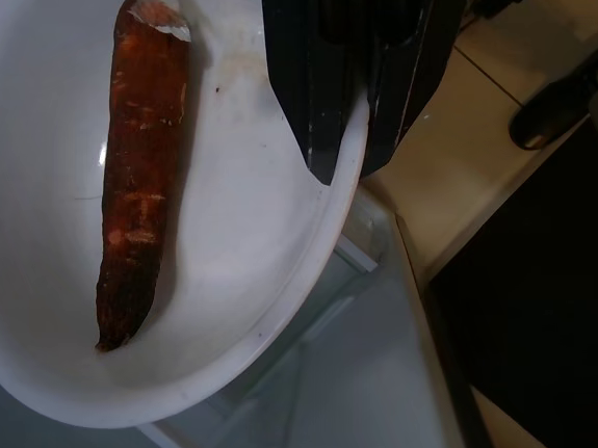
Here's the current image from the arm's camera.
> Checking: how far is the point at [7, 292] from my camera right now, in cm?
14.2 centimeters
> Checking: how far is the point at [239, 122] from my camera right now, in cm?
14.0 centimeters
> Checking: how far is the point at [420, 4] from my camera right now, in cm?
6.2 centimeters
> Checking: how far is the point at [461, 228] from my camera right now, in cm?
67.4 centimeters
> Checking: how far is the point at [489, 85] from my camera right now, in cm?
62.0 centimeters
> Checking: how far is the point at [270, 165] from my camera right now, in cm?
13.4 centimeters
